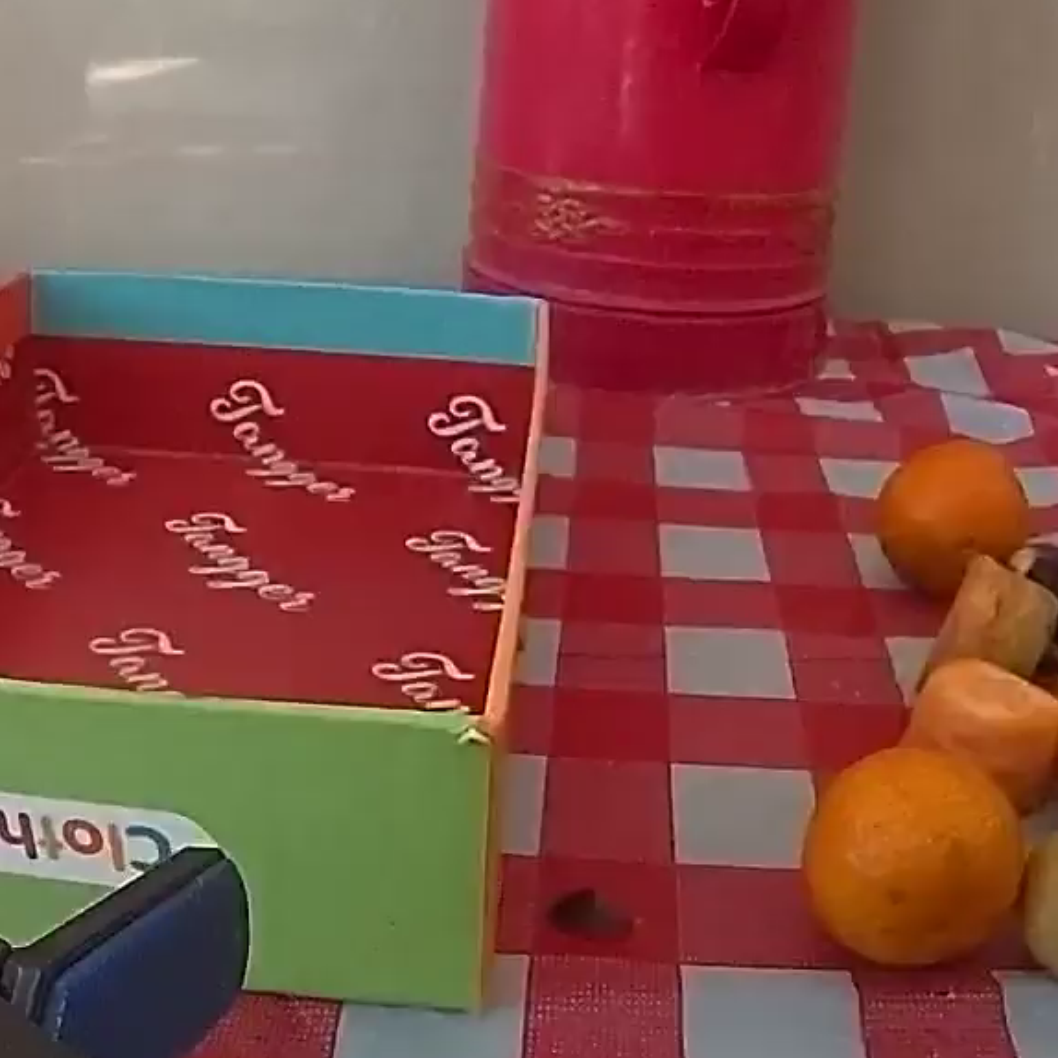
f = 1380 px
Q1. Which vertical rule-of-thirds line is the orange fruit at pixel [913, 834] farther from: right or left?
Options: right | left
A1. left

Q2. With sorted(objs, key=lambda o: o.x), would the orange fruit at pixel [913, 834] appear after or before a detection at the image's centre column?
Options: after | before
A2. after

